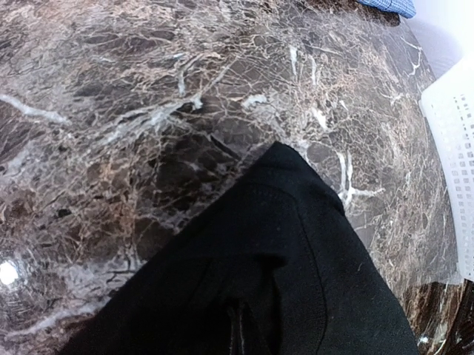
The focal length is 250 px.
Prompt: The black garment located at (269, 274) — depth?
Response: Roughly 0.106 metres from the viewpoint.

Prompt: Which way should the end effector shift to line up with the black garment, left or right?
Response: Right.

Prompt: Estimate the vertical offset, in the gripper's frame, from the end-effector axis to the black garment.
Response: Approximately 0.005 metres up.

